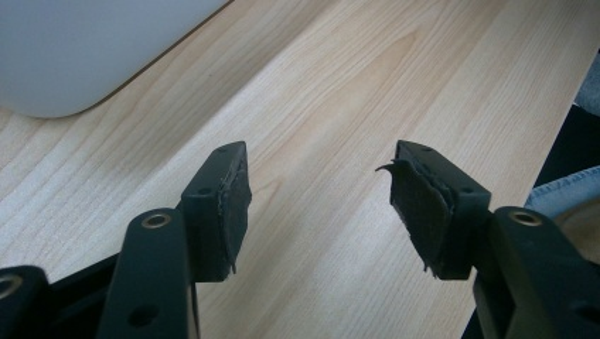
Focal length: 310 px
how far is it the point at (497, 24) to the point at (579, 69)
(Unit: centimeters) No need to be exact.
7 cm
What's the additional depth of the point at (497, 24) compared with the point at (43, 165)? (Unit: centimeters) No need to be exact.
9 cm
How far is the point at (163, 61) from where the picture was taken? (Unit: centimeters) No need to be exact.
17 cm
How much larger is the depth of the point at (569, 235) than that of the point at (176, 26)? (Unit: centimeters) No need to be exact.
8 cm
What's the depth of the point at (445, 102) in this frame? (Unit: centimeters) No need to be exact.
20 cm
